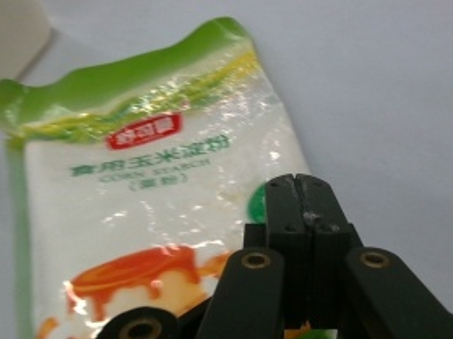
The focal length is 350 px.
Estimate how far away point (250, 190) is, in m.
0.154
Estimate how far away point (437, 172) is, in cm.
15.8
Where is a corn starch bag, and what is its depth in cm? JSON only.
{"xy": [151, 141], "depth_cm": 17.9}
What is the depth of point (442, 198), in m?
0.153
